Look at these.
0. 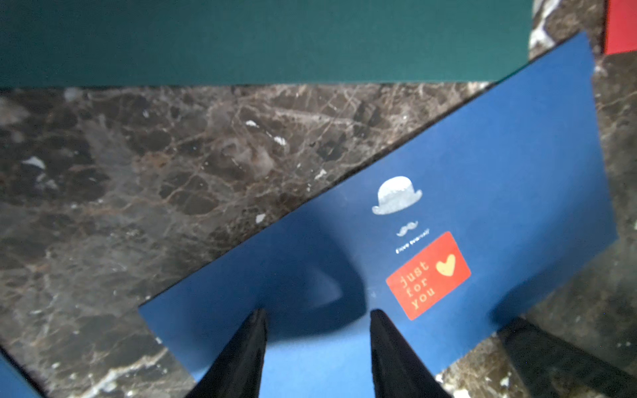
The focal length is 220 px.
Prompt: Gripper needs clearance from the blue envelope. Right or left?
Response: Left

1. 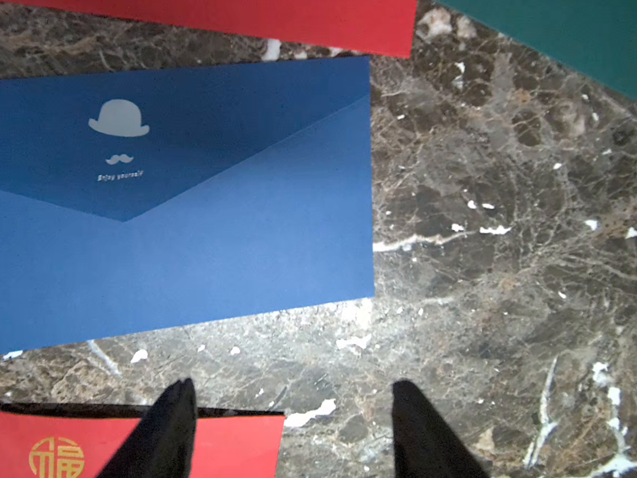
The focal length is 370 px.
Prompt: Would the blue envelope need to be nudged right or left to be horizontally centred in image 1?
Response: Right

